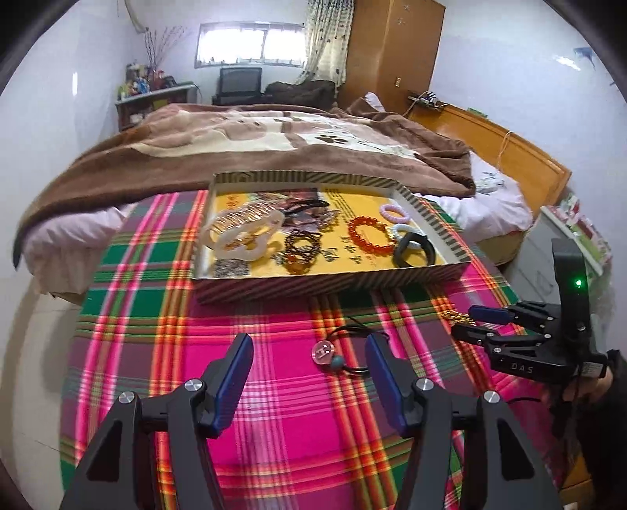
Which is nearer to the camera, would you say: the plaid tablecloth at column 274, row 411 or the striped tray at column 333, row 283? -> plaid tablecloth
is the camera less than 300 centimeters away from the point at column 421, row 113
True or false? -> True
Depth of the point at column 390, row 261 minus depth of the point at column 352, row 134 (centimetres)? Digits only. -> -75.3
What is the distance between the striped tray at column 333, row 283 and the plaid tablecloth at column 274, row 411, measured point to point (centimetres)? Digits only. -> 12.4
